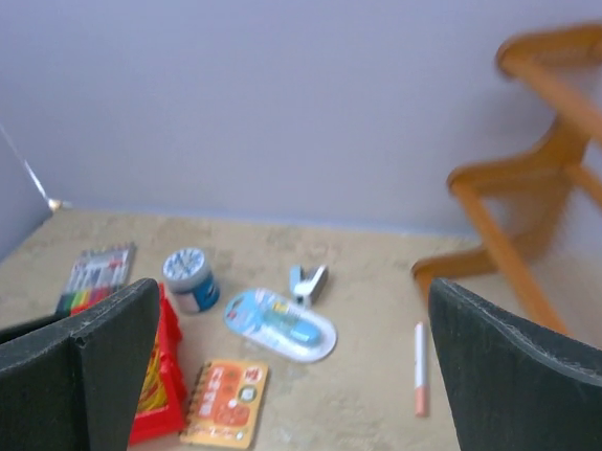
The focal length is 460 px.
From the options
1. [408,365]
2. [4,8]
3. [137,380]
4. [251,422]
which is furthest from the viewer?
[4,8]

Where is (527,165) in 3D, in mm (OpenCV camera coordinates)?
(250, -66, 506)

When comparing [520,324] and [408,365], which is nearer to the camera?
[520,324]

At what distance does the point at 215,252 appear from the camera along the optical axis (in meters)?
0.74

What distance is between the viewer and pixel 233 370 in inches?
21.34

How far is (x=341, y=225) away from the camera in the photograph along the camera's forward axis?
73.9 centimetres

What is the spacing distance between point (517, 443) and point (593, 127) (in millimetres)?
298

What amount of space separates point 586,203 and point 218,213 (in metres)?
0.56

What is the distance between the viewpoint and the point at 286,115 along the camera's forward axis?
64.0cm

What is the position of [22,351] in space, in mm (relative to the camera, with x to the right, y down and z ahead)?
(-53, 24, 85)

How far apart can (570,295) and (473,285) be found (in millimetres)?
111

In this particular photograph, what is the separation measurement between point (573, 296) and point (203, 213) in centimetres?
58.9

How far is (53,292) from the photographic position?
725 millimetres

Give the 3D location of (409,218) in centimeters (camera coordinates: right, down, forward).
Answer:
(16.4, -1.1, 69.0)

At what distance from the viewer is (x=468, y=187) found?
0.51 metres

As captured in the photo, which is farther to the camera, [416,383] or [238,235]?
[238,235]

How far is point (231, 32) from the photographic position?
1.924 ft

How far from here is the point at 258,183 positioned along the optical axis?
2.435 feet

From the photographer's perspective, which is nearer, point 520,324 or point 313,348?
point 520,324

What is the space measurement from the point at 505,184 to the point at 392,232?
0.22m

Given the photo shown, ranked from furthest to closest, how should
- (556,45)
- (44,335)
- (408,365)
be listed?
(408,365) → (556,45) → (44,335)

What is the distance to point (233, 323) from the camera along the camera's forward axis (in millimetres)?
610

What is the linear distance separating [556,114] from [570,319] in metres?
0.24
